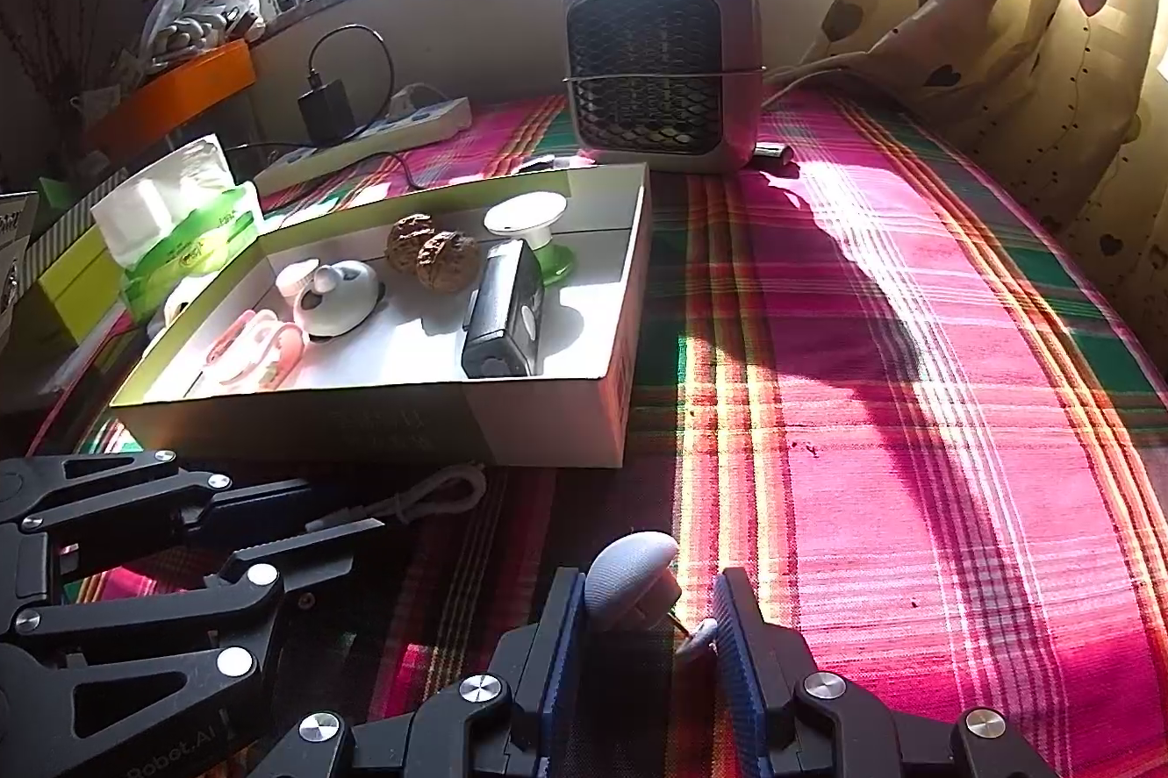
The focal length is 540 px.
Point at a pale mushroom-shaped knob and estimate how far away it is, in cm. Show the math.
Position in the image: (632, 567)
Opposite edges: (585, 581), (677, 581)
Size in the image = 677 - 585 = 92 px
Actual size ≈ 1.9 cm
Depth = focal length × actual size / size in the image = 540 × 1.9 / 92 = 11.2 cm
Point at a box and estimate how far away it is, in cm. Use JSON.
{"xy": [386, 423], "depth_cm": 14.6}
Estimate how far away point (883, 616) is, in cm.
12.0
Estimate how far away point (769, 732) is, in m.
0.072
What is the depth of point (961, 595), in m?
0.120
